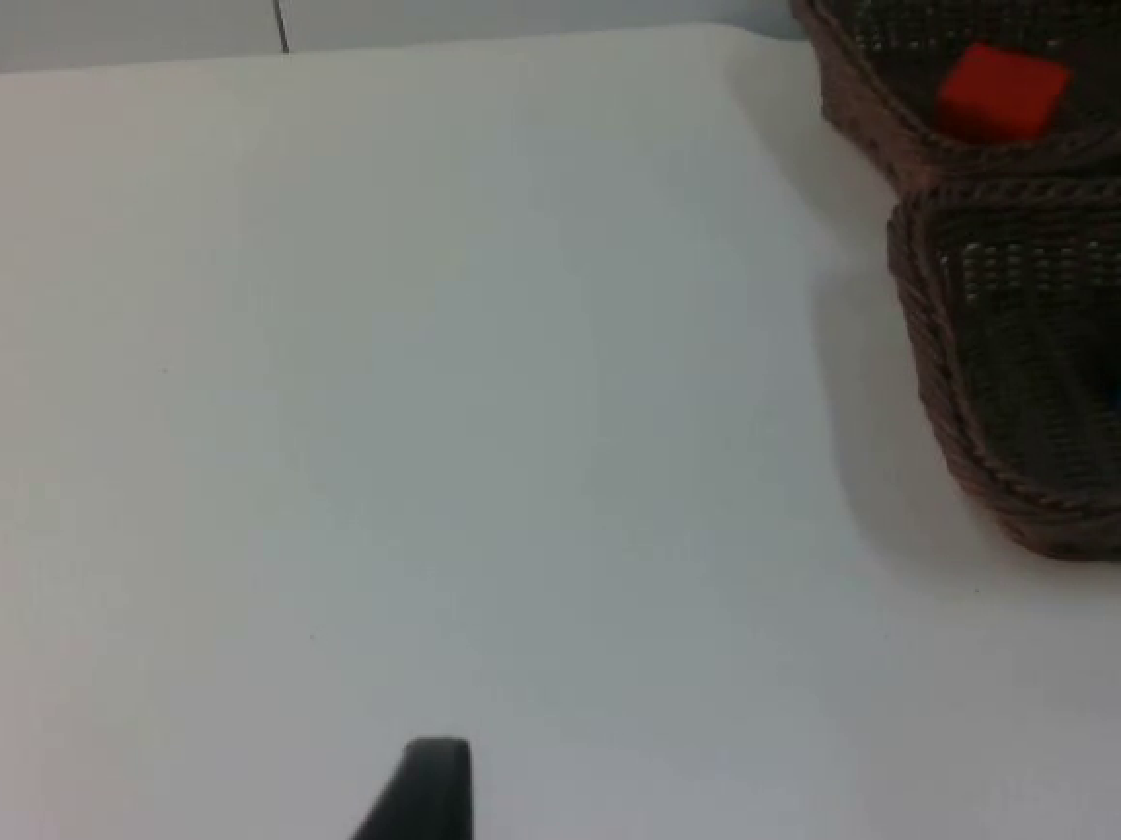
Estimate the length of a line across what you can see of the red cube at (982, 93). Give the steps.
Physical span ~ 5.1 cm
Edges: (944, 82), (1052, 115)
Span in the image = sqrt((1052 - 944)**2 + (115 - 82)**2) = 113 px
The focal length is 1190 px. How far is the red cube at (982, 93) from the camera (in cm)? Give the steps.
Depth = focal length * physical span / span in the image = 1190 * 5.1 / 113 = 53.7 cm
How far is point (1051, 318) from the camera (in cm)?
54.5
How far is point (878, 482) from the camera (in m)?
0.510
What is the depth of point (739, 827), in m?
0.414
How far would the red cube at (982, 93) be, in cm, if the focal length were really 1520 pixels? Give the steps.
Depth = focal length * physical span / span in the image = 1520 * 5.1 / 113 = 68.6 cm
